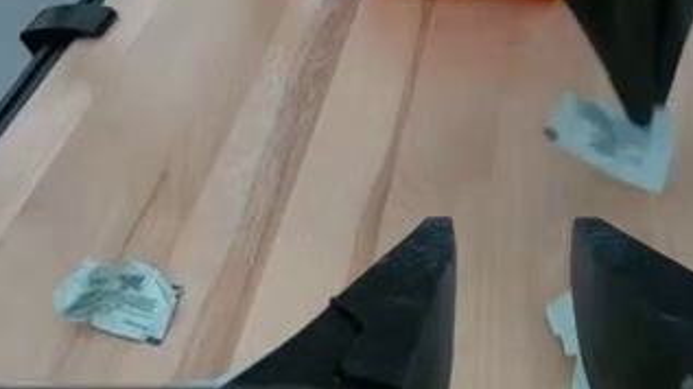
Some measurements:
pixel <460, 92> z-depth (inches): 14.1
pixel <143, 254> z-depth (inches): 13.4
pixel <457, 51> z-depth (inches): 14.9
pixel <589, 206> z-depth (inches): 11.7
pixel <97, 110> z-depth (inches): 16.4
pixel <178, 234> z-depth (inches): 13.4
